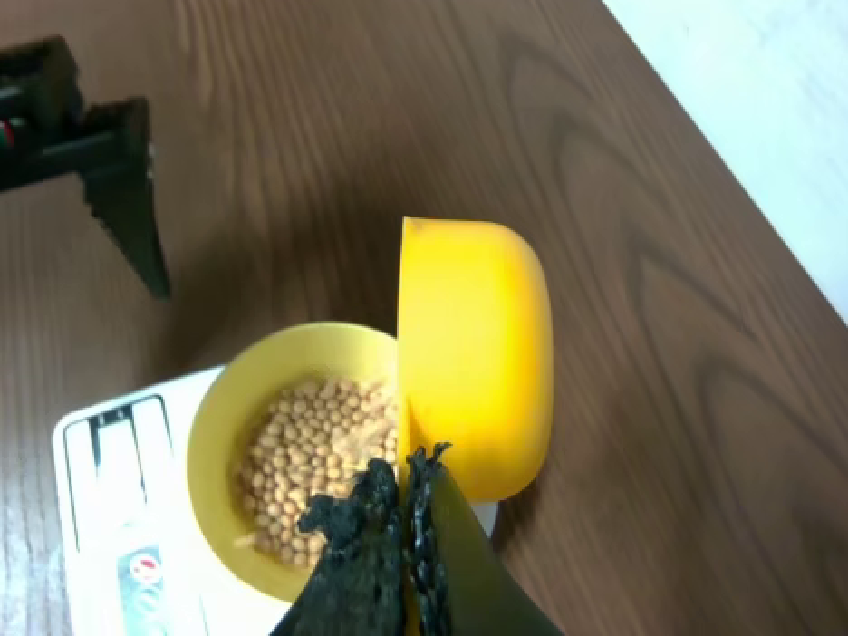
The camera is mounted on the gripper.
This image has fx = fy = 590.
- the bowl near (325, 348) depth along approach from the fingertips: 7 inches
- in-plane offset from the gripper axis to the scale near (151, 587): 4 inches to the left, 7 inches down
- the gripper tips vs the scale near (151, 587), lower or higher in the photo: Higher
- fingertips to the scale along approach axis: 5 inches
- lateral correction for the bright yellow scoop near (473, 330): Right
